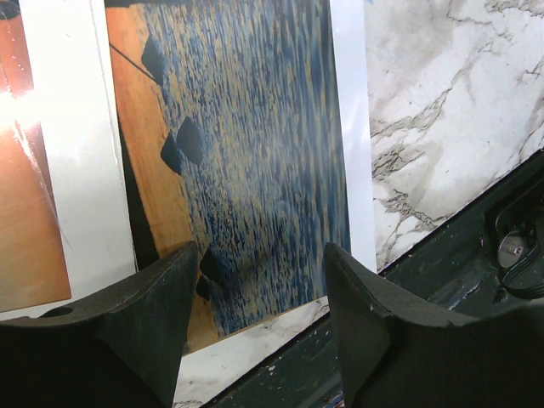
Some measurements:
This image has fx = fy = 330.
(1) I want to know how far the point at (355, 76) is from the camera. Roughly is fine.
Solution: 0.17 m
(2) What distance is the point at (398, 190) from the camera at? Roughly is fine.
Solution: 0.20 m
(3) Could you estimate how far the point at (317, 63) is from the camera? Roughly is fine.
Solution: 0.16 m
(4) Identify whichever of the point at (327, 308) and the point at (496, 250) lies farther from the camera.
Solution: the point at (496, 250)
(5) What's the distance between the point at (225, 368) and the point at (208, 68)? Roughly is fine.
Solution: 0.15 m
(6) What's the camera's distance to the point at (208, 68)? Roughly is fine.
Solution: 0.14 m
